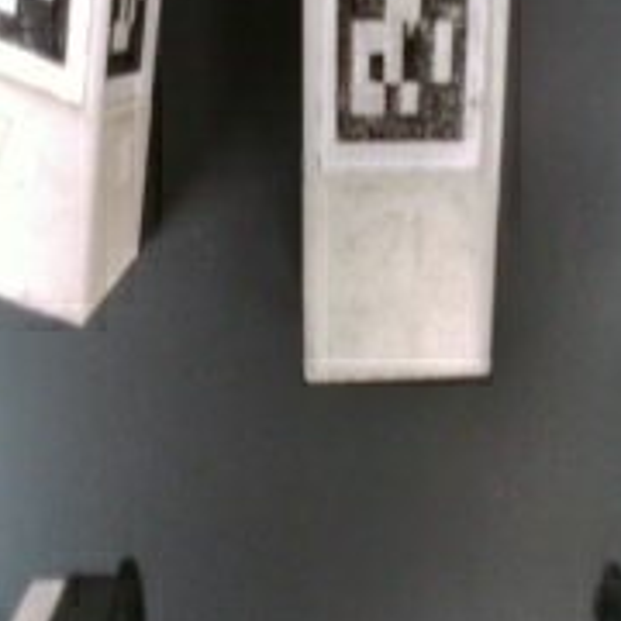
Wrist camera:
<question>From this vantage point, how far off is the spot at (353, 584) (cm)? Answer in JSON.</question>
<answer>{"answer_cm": 12.6}</answer>
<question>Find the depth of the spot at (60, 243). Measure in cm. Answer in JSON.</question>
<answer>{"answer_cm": 8.3}</answer>
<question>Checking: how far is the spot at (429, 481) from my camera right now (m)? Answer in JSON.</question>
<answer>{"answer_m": 0.123}</answer>
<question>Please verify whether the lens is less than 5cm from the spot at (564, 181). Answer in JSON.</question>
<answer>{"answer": false}</answer>
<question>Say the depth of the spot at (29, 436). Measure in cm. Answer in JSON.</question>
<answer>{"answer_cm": 11.9}</answer>
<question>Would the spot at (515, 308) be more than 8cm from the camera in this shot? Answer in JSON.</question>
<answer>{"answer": true}</answer>
